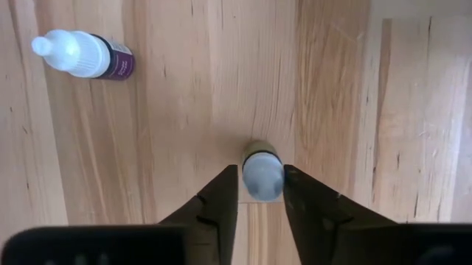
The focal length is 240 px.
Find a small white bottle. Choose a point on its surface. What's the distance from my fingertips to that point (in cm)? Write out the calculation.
Where the fingertips would meet: pixel (262, 173), depth ≈ 10.9 cm
Small white bottle: pixel (77, 52), depth ≈ 8.6 cm
Ahead = object depth − fingertip depth = 8.6 − 10.9 = -2.3 cm
Right of the fingertips ≈ -6.9 cm
Down from the fingertips ≈ -4.8 cm
Total distance = √(ahead² + right² + down²) = √((-2.3)² + (-6.9)² + (-4.8)²) = 8.7 cm
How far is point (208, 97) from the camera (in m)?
0.127
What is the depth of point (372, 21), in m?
0.121
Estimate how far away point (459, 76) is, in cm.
12.5
